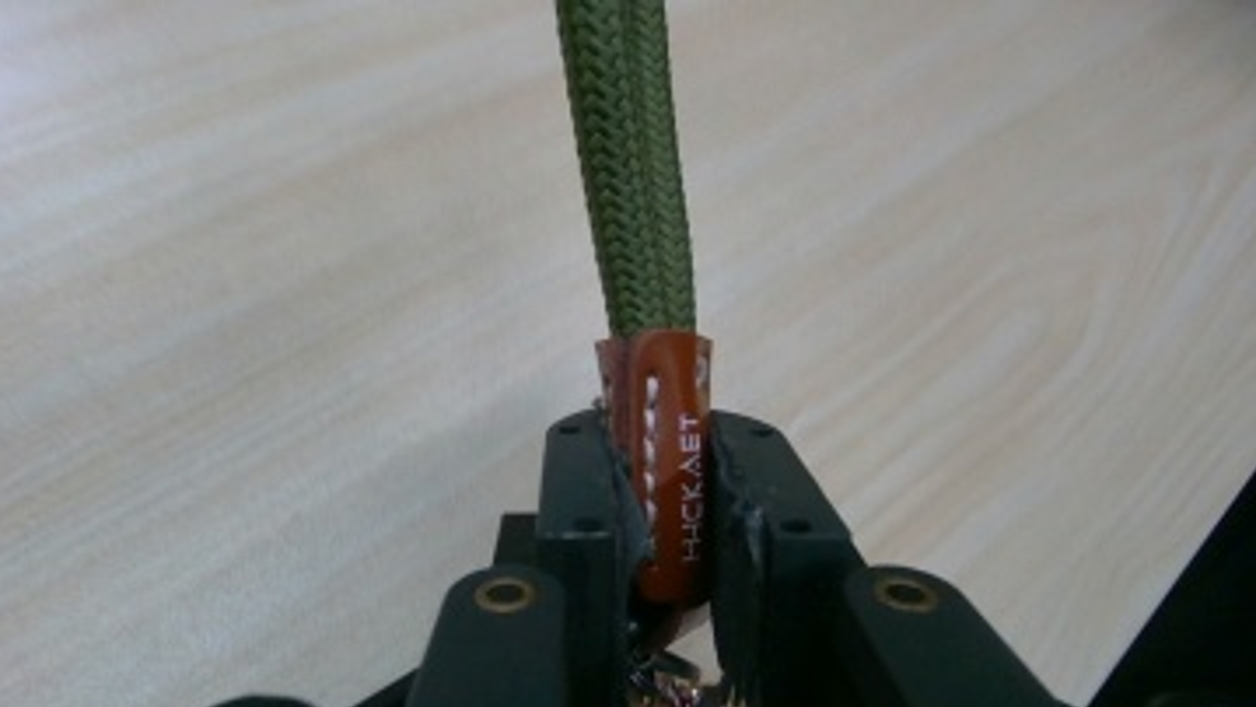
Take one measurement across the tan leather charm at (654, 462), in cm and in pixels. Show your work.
True size ≈ 3.3 cm
Opposite edges: (654, 330), (654, 600)
Size in pixels = 600 - 330 = 270 px
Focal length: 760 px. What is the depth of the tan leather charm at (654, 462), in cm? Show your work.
Depth = focal length · true size / size in pixels = 760 · 3.3 / 270 = 9.3 cm
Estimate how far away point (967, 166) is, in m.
0.21
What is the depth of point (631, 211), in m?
0.09
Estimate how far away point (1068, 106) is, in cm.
23.2
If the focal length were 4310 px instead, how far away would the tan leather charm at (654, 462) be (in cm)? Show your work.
Depth = focal length · true size / size in pixels = 4310 · 3.3 / 270 = 52.7 cm
